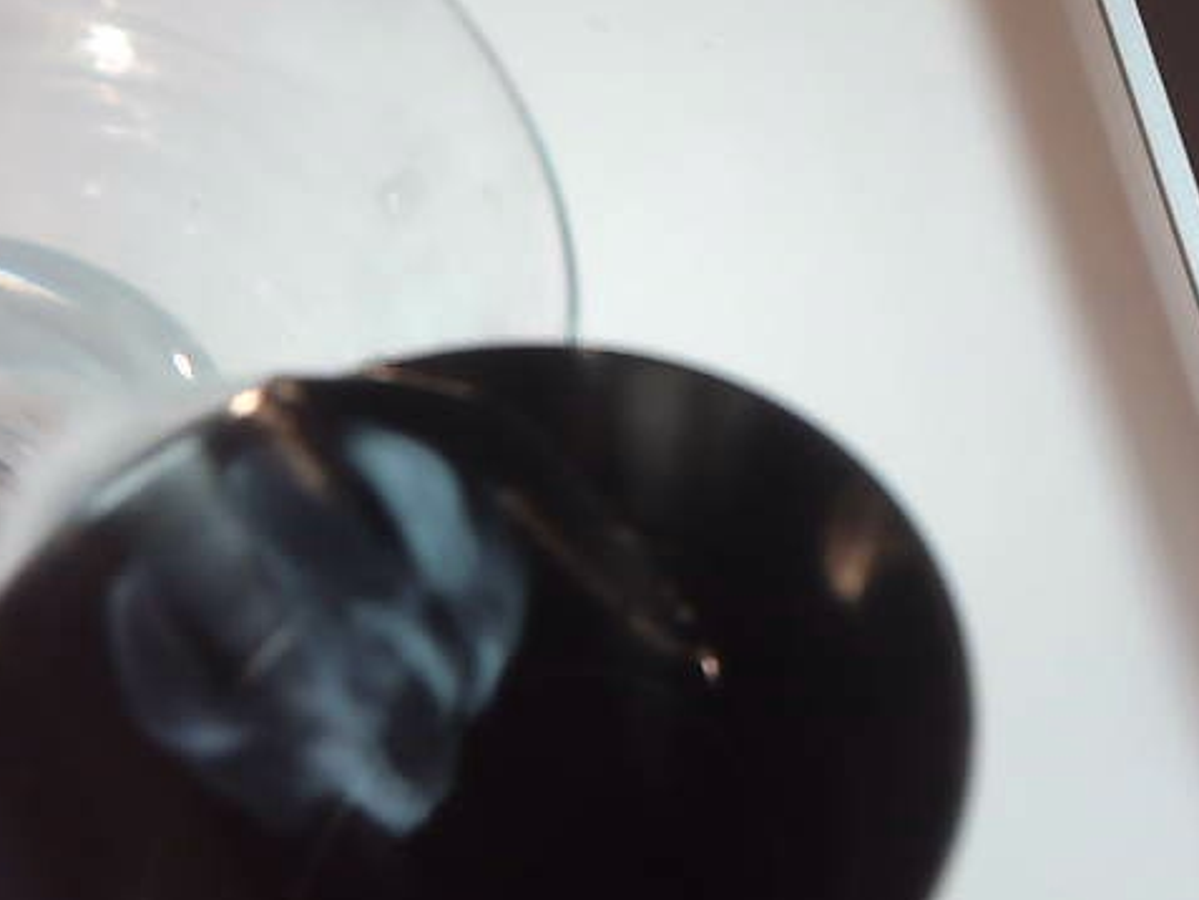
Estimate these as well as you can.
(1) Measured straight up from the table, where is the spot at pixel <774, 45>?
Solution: 0.0 cm.
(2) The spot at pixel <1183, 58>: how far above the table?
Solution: 3.7 cm.
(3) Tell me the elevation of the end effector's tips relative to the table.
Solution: 18.8 cm.
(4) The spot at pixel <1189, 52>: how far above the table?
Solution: 4.1 cm.
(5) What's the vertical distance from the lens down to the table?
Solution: 27.6 cm.
